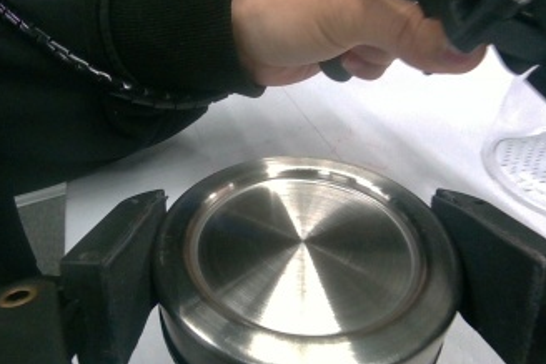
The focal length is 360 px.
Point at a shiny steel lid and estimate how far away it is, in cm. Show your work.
Position in the image: (307, 266)
Opposite edges: (153, 273), (456, 273)
Size in pixels = 456 - 153 = 303 px
Physical size: about 6.3 cm
Distance from the camera = focal length * physical size / size in pixels = 360 * 6.3 / 303 = 7.5 cm
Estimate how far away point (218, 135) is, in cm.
30.7
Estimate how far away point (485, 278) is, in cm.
7.4
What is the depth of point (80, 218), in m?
0.248
